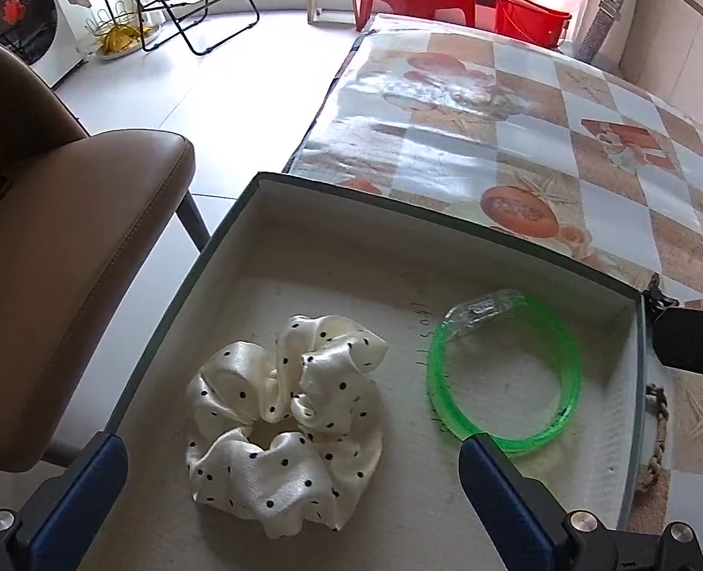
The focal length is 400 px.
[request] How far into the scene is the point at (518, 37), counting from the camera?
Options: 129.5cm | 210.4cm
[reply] 129.5cm
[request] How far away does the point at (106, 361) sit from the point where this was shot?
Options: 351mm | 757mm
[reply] 757mm
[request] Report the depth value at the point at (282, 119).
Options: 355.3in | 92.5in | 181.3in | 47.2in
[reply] 47.2in
